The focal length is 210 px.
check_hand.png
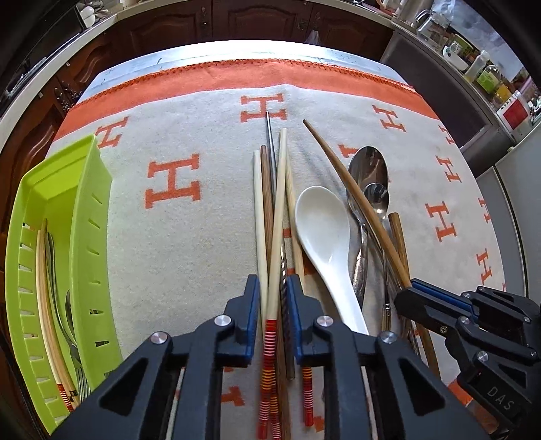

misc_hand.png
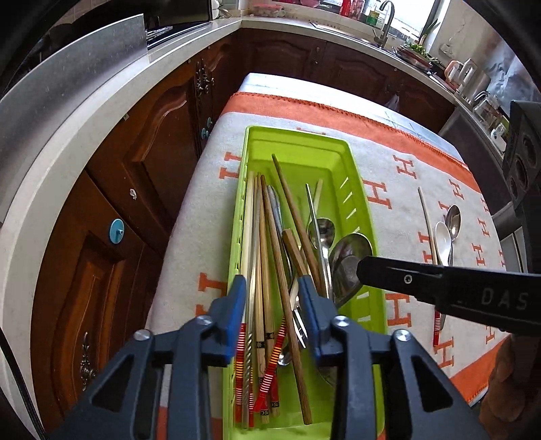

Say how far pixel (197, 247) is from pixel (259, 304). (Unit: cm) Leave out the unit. 7.6
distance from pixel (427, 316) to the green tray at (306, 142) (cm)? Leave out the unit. 24.9
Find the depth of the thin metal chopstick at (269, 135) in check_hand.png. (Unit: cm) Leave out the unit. 17.2
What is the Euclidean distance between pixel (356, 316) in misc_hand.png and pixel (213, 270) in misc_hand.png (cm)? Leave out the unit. 13.2
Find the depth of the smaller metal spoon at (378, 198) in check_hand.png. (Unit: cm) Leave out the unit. 14.5
